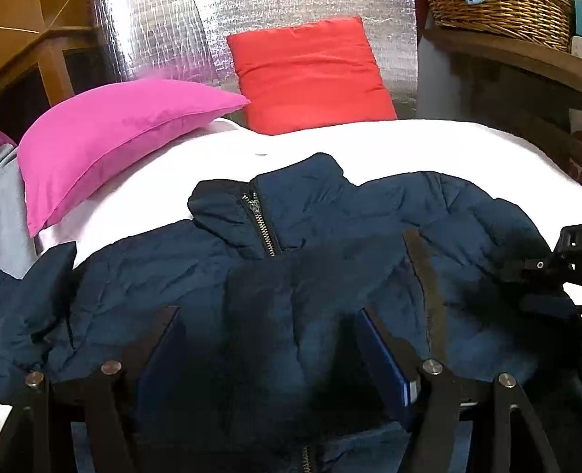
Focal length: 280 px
Of the spot at (404, 347) and the spot at (163, 112), the shallower in depth is the spot at (404, 347).
The segment joining the spot at (91, 343) and the spot at (270, 430) has a length of 167 mm.
The spot at (91, 343) lies at roughly 184 mm from the camera.
The estimated depth of the spot at (215, 205) from the camera is 275 mm.
Going straight from the spot at (163, 112) to the spot at (404, 347) covers 422 mm.
The distance from the spot at (228, 445) to the spot at (475, 326) is 178 mm.
The spot at (475, 326) lies at roughly 160 mm from the camera.
